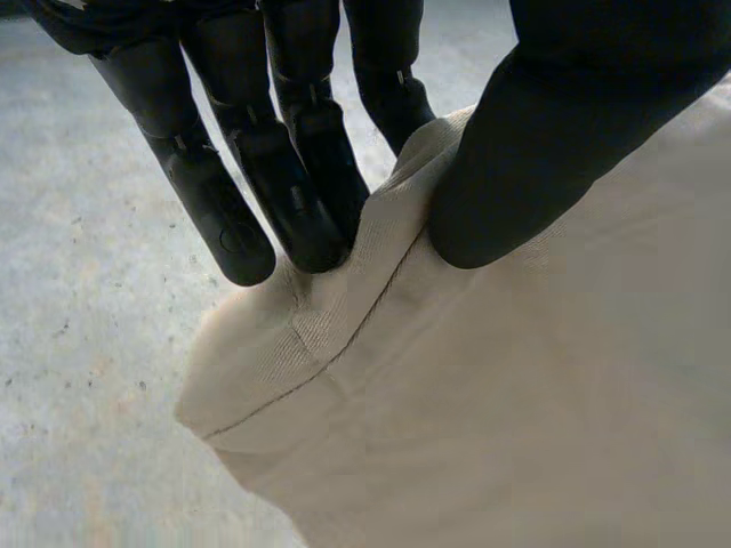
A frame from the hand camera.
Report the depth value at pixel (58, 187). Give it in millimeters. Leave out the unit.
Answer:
740
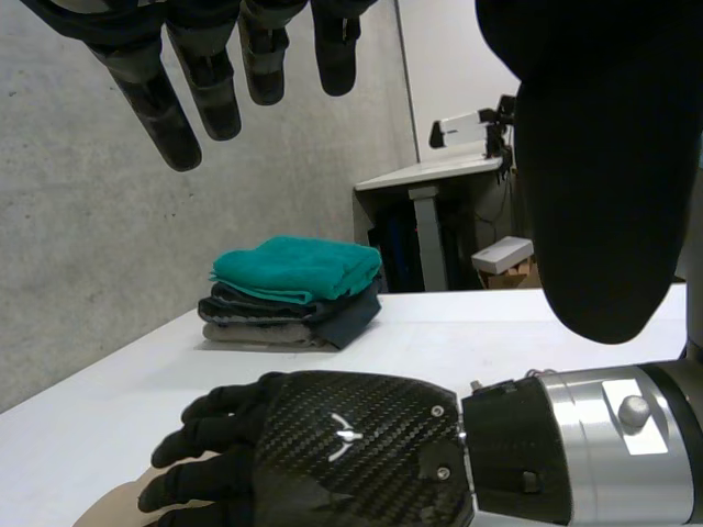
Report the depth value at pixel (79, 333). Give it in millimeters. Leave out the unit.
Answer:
722
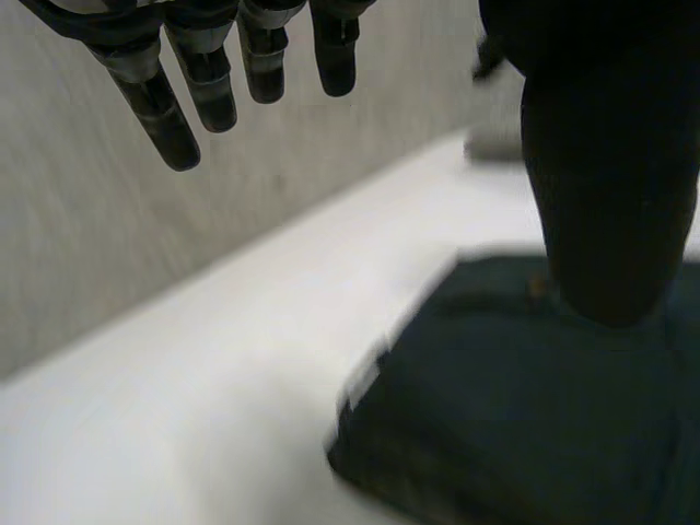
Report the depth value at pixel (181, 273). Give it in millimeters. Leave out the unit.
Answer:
657
